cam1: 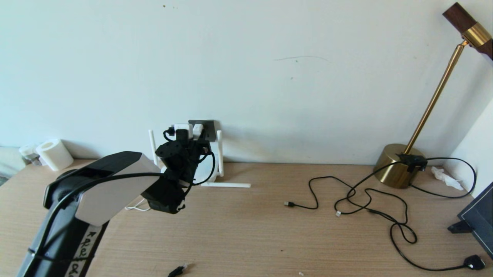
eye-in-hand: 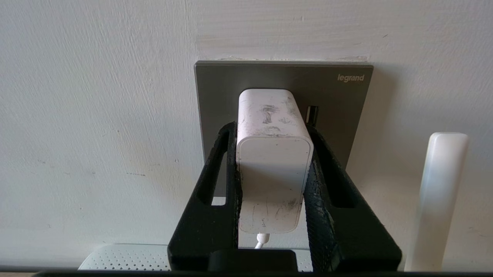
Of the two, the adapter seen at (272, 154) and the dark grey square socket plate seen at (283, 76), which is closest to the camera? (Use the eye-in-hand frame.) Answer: The adapter.
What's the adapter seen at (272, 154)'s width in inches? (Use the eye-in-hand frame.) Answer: It's about 1.1 in across.
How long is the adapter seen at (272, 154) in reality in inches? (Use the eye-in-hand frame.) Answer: Approximately 2.8 in.
